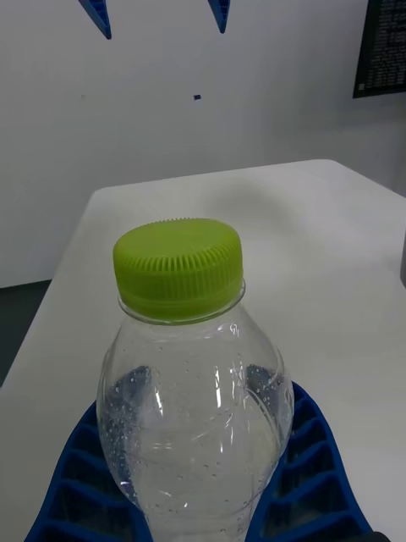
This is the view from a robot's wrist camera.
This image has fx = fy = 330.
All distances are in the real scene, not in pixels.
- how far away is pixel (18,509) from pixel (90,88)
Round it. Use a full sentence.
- Between pixel (90,88) and pixel (18,509), the distance is 5 ft.
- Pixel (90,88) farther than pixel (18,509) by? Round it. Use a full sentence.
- How much farther pixel (90,88) is than pixel (18,509) from the camera: 4 ft.
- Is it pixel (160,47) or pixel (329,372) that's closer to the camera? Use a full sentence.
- Checking pixel (160,47) against pixel (329,372), the one with less depth is pixel (329,372).
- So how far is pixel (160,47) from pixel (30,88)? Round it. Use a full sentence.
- The real-world distance between pixel (160,47) and pixel (30,88) is approximately 2 ft.
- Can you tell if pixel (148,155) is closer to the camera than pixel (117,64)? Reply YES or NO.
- NO
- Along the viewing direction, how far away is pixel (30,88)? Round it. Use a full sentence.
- Seen from the camera, pixel (30,88) lies at a depth of 4 ft.
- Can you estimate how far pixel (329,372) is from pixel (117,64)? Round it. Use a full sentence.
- From pixel (117,64) to pixel (329,372) it is 5 ft.
